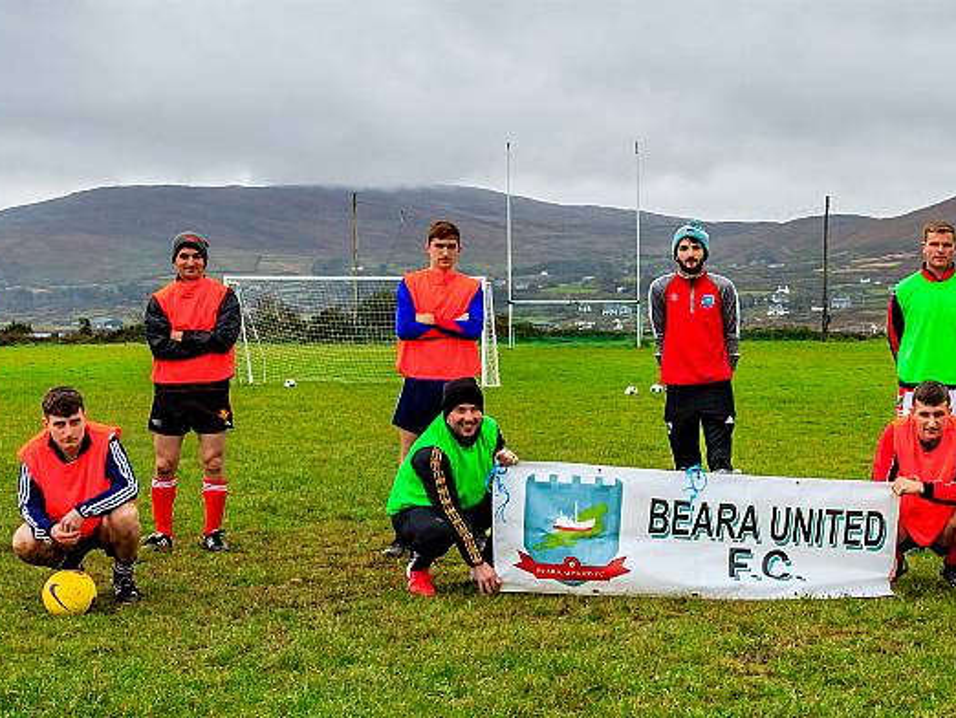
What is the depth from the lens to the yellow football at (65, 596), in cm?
632.0
